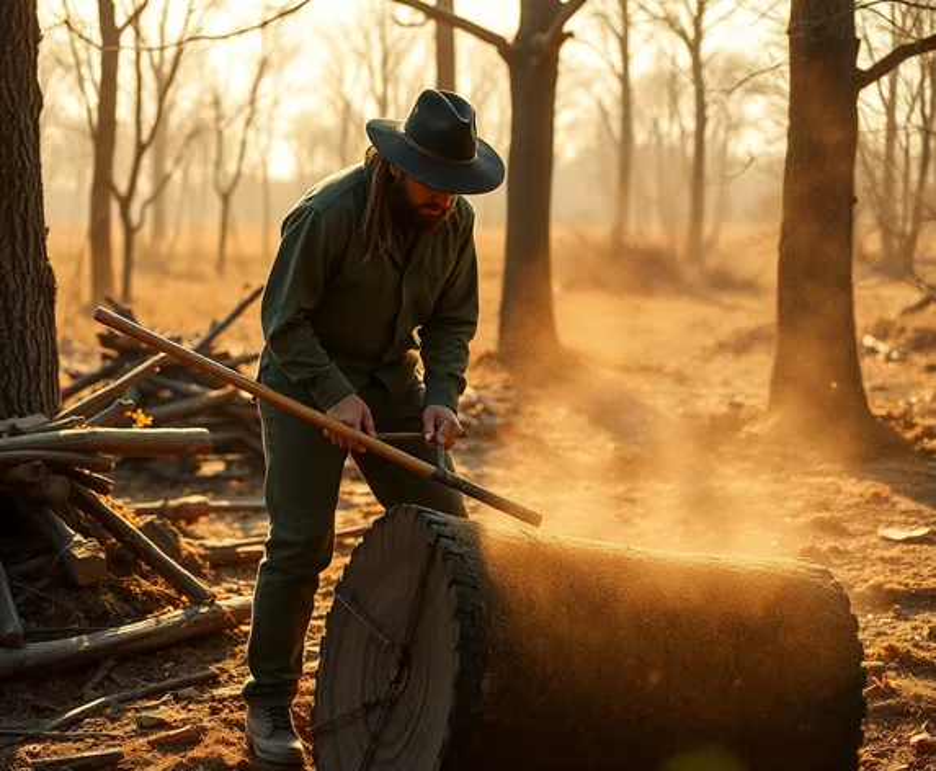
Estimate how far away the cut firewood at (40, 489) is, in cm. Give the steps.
Edge pixels: (0, 487), (70, 487)
Physical span ≈ 30.4 cm
Apparent span = 70 - 0 = 70 px
Focal length ≈ 1300 px
Depth = focal length * physical span / apparent span = 1300 * 30.4 / 70 = 564.6 cm
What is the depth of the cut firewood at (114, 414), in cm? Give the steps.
Edge pixels: (92, 426), (133, 400)
Physical span ≈ 24.2 cm
Apparent span = sqrt((133 - 92)^2 + (426 - 400)^2) = 49 px
Depth = focal length * physical span / apparent span = 1300 * 24.2 / 49 = 642.0 cm
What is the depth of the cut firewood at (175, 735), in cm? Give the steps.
Edge pixels: (147, 741), (202, 733)
Physical span ≈ 19.5 cm
Apparent span = sqrt((202 - 147)^2 + (741 - 733)^2) = 56 px
Depth = focal length * physical span / apparent span = 1300 * 19.5 / 56 = 452.7 cm
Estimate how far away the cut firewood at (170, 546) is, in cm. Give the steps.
Edge pixels: (144, 518), (208, 576)
Physical span ≈ 41.9 cm
Apparent span = sqrt((208 - 144)^2 + (576 - 518)^2) = 86 px
Depth = focal length * physical span / apparent span = 1300 * 41.9 / 86 = 633.4 cm
